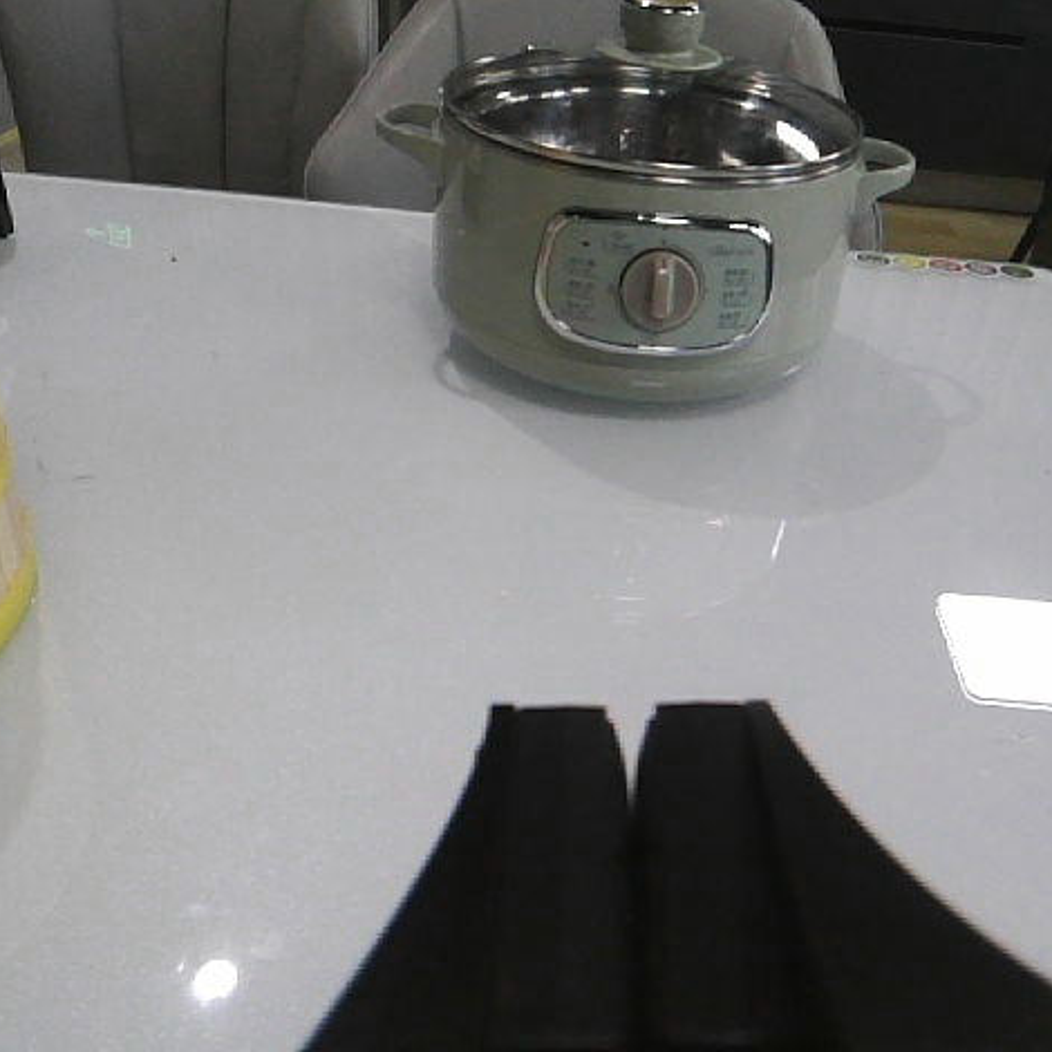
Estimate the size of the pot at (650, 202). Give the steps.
True span ≈ 25.4 cm
Opposite edges: (446, 80), (822, 335)
Span in the image = √((822 - 446)² + (335 - 80)²) = 454 px
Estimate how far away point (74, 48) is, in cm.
140.2
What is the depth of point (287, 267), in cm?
74.3
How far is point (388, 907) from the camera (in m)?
0.343
